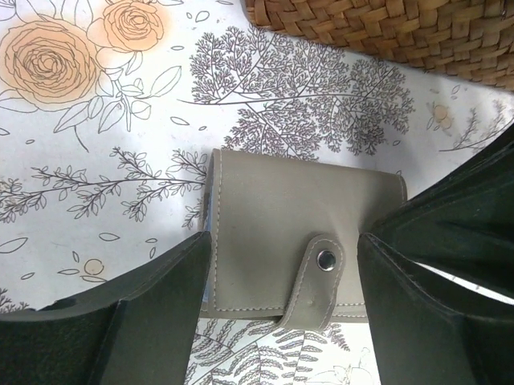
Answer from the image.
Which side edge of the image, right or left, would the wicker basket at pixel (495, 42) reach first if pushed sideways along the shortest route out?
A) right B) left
A
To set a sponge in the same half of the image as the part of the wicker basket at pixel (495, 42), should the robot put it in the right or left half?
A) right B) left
A
